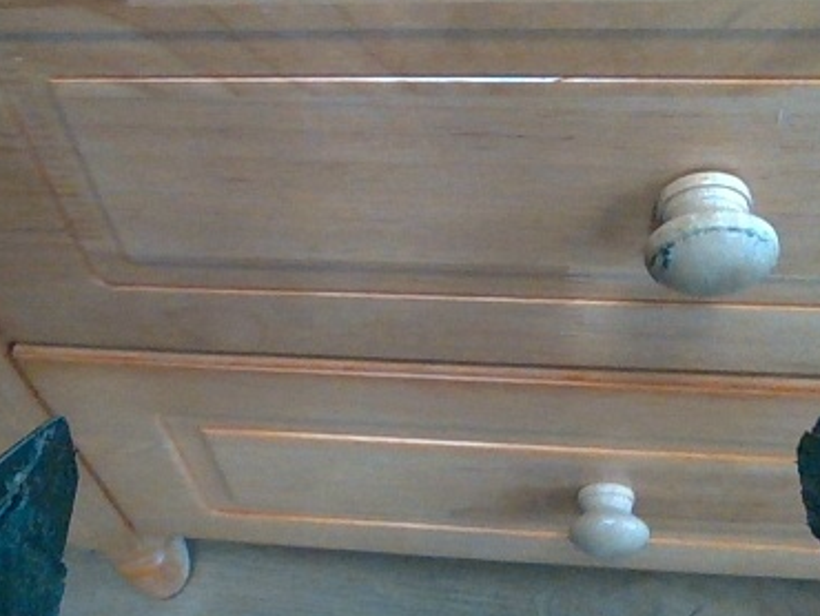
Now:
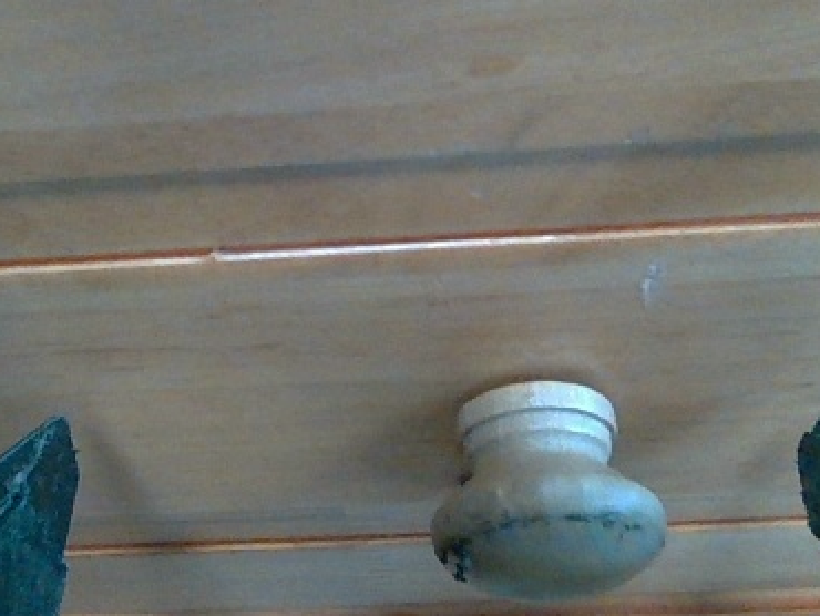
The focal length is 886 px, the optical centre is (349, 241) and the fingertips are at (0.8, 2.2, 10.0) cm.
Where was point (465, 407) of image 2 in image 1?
[666, 188]
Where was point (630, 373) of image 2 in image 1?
[763, 173]
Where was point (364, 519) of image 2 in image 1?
[578, 277]
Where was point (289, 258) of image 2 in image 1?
[598, 82]
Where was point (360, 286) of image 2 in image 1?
[630, 102]
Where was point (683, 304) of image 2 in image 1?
[799, 127]
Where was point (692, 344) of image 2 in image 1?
[800, 155]
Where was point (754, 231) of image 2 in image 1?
out of view
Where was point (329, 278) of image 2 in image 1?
[615, 95]
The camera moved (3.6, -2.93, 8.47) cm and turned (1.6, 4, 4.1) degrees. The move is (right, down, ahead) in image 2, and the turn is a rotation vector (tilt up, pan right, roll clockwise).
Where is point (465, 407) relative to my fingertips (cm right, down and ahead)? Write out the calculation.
Match in image 1: (666, 188)
Lens distortion: small
Without the rotation = (666, 188) rotated by (-1.6, -4, -4.1) degrees = (594, 194)
Shift in y = 194 - 407 = -213 px
Pixels from centre = 194 - 241 = -47 px
Depth = (focal length × move down - pixels from centre × move ahead) / shift = (886 × (-2.93) - (-47) × 8.47) / (-213) = (-2595.98 - (-398.09)) / (-213) = -2197.89 / (-213) = 10.3 cm
Right of the camera = (x - centre x) × depth / focal length = (465 - 349) × 10.3 / 886 = 1.3 cm
Down from the camera = (y - centre y) × depth / focal length = (407 - 241) × 10.3 / 886 = 1.9 cm
From the fingertips = (right, down, depth) - fingertips = (1.3, 1.9, 10.3) - (0.8, 2.2, 10.0) = (0.5, -0.3, 0.3) cm
If I closed now, would that point be between the fingertips? yes
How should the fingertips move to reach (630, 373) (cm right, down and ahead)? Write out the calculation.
Match in image 1: (763, 173)
Lens distortion: small
Without the rotation = (763, 173) rotated by (-1.6, -4, -4.1) degrees = (684, 173)
Shift in y = 173 - 373 = -200 px
Pixels from centre = 173 - 241 = -68 px
Depth = (focal length × move down - pixels from centre × move ahead) / shift = (886 × (-2.93) - (-68) × 8.47) / (-200) = (-2595.98 - (-575.96)) / (-200) = -2020.02 / (-200) = 10.1 cm
Right of the camera = (x - centre x) × depth / focal length = (630 - 349) × 10.1 / 886 = 3.2 cm
Down from the camera = (y - centre y) × depth / focal length = (373 - 241) × 10.1 / 886 = 1.5 cm
From the fingertips = (right, down, depth) - fingertips = (3.2, 1.5, 10.1) - (0.8, 2.2, 10.0) = (2.4, -0.7, 0.1) cm
If I closed now, would that point be between the fingertips? maybe
